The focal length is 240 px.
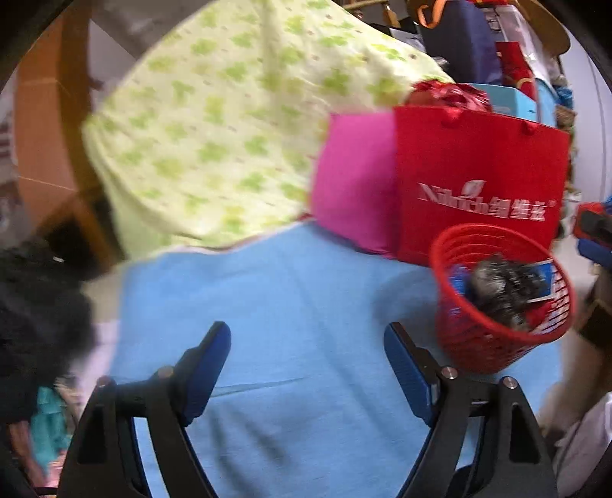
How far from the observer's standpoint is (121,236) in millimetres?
862

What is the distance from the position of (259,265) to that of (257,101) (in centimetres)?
72.7

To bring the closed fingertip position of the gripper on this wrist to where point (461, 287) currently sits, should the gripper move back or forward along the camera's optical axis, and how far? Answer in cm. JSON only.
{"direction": "forward", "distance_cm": 11.4}

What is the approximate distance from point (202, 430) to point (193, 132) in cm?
102.3

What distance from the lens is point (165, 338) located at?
1.505ft

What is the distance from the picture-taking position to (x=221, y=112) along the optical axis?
80.4 cm

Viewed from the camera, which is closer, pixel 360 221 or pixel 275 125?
pixel 360 221

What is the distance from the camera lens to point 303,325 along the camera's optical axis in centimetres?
41.6

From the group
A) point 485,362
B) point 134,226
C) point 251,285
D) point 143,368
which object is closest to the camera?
point 485,362

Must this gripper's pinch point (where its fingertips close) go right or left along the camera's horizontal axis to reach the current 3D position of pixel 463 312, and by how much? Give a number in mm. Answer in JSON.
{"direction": "right", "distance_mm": 164}

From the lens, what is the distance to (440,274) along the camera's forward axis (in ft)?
0.80

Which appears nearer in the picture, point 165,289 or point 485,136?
point 485,136

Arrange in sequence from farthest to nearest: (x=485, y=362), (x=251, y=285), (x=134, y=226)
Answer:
(x=134, y=226) > (x=251, y=285) > (x=485, y=362)

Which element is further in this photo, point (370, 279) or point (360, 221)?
point (360, 221)

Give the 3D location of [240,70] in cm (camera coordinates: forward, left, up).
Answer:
(73.8, 28.3, 83.8)

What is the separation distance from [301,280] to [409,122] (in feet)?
1.30

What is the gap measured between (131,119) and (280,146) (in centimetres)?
72.1

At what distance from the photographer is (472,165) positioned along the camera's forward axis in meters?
0.27

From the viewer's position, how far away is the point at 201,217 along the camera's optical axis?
82.9 centimetres

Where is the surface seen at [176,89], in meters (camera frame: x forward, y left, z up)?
(0.694, 0.565, 0.759)

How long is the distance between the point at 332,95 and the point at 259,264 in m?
0.60

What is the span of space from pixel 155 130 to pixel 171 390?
1092mm

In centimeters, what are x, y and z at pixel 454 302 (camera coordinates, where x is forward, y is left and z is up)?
(20.9, -15.6, -4.1)

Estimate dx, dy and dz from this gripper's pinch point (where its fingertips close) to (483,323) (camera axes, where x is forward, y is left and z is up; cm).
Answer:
(4.3, -17.2, -2.3)

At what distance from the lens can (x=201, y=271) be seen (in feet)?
2.15

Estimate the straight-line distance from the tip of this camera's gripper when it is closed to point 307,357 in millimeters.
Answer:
253

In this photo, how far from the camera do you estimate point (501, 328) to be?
0.16 m
